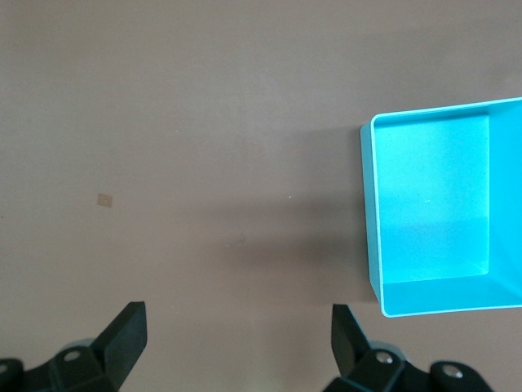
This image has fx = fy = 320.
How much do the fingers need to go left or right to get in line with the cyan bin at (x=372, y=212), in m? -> right 0.193
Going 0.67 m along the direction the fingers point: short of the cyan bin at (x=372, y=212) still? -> no
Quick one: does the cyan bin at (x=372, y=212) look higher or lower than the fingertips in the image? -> higher
